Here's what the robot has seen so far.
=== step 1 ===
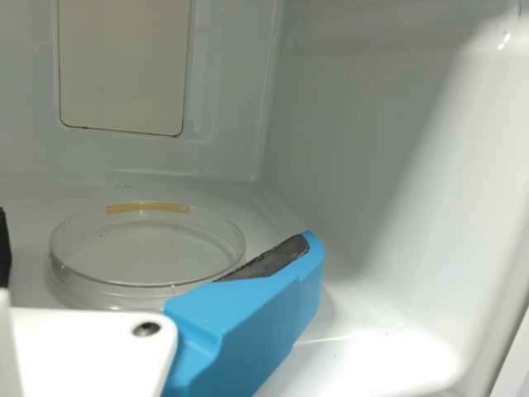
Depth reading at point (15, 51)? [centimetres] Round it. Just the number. 27
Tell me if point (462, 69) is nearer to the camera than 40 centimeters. Yes.
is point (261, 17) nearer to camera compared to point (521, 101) No.
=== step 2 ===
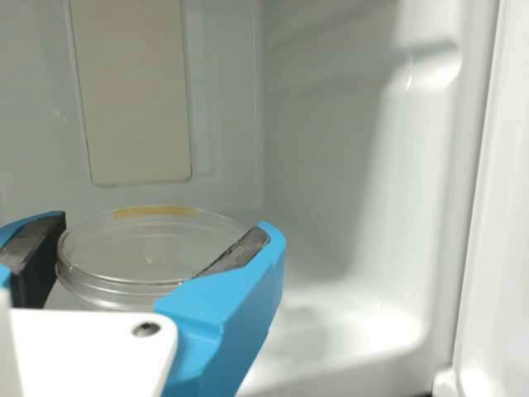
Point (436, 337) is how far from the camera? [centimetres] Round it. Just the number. 19
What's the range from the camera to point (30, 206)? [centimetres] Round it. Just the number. 37
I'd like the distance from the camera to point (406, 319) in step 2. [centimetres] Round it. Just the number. 20
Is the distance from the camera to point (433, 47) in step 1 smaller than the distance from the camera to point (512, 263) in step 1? No.
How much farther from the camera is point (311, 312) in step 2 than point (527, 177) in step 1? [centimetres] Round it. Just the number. 10
